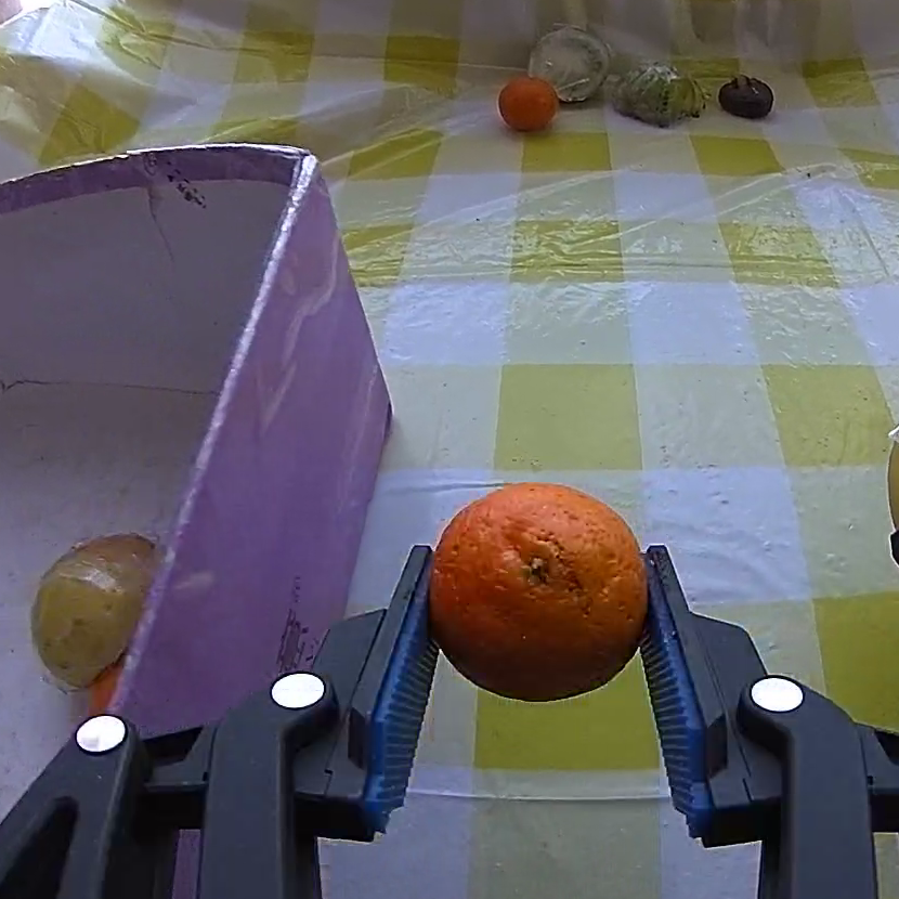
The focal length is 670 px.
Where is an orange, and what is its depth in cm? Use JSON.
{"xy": [541, 572], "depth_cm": 9.5}
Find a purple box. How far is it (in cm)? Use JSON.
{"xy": [138, 342], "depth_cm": 26.3}
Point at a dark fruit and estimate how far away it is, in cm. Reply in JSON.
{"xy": [745, 98], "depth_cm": 44.5}
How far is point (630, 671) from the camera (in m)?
0.201
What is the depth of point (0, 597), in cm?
20.8
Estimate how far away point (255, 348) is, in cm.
13.7
